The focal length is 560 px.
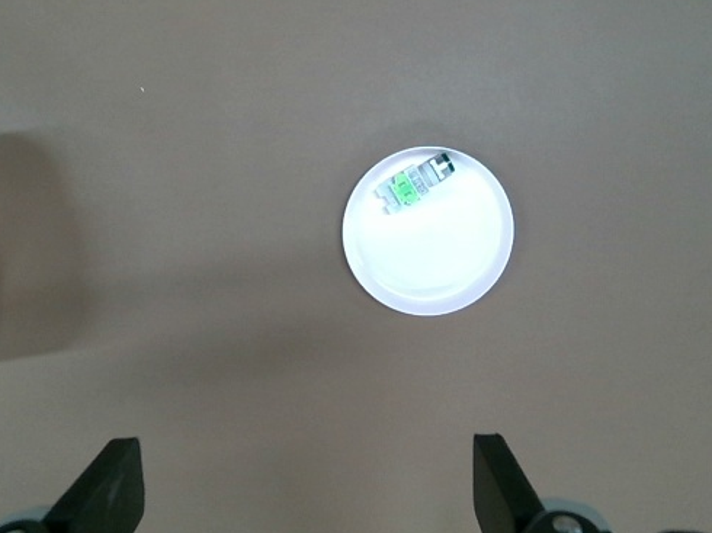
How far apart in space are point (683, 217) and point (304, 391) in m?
0.47

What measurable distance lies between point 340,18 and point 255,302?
0.33m

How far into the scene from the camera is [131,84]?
1.982 ft

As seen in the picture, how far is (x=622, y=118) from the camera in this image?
23.72 inches

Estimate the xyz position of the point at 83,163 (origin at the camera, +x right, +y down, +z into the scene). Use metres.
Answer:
(-0.307, -0.116, 0.620)

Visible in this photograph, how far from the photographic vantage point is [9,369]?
2.178 ft

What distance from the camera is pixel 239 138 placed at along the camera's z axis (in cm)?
61.3

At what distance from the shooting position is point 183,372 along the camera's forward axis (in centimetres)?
66.1

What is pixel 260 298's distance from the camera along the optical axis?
644 millimetres

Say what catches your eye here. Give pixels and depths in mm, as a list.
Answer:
- pink plate [436, 262]: 629 mm

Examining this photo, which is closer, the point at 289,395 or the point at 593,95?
the point at 593,95

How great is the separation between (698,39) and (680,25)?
2.4 cm

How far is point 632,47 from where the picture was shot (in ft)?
1.93

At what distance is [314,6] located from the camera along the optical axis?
58.7 centimetres

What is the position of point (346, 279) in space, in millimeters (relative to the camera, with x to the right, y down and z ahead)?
(-11, 14, 638)

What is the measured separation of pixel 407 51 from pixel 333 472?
0.49m

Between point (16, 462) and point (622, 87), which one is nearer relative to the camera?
point (622, 87)
